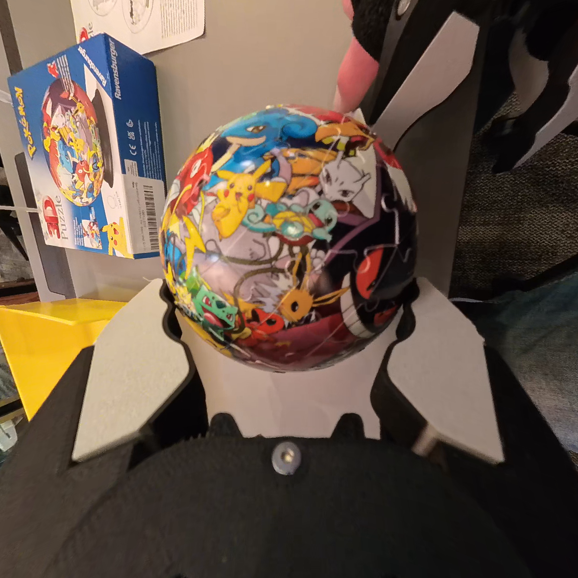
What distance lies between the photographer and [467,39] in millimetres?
85

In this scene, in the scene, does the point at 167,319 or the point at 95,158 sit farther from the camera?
the point at 95,158

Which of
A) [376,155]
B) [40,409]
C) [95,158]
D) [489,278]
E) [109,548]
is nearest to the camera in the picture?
[109,548]

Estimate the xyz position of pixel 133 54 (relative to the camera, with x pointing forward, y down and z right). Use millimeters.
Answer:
(223, -216, -143)

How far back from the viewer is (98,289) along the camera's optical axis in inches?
15.70

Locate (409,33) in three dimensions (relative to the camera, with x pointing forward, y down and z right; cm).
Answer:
(8.1, -8.5, 4.0)

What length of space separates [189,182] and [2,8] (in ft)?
1.938

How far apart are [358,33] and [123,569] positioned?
0.538 ft

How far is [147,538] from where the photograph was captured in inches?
1.55

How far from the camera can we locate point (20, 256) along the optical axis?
2415 millimetres

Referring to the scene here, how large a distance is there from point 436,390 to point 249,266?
63 mm

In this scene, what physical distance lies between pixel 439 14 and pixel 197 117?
0.719 ft

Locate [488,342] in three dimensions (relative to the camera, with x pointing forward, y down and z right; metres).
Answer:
(0.263, 0.058, 0.214)

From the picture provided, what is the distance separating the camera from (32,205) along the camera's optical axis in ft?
1.472

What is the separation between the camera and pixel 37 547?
0.041 m

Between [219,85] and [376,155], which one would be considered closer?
[376,155]

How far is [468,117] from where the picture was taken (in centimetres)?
14.2

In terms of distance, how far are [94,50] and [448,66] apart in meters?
0.283

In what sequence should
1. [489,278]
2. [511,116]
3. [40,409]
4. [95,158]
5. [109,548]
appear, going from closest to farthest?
[109,548]
[40,409]
[95,158]
[511,116]
[489,278]

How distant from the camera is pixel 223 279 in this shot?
78 mm

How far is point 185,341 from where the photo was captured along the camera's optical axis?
320 millimetres

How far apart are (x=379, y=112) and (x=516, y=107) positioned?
80.4 centimetres

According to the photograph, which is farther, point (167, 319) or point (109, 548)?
point (167, 319)
